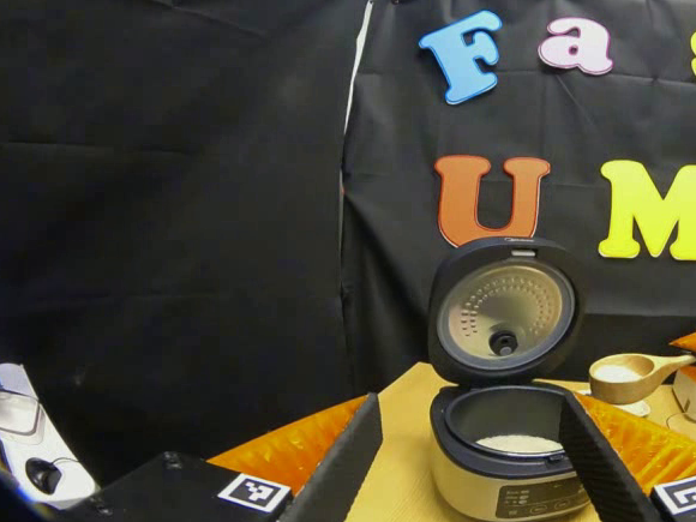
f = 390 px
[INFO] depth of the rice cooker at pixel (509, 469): 31.5 cm.
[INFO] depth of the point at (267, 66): 85.7 cm.
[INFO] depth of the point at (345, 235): 109.7 cm.
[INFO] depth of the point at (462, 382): 50.9 cm.
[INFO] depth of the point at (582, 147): 78.7 cm.
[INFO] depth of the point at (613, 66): 70.6 cm.
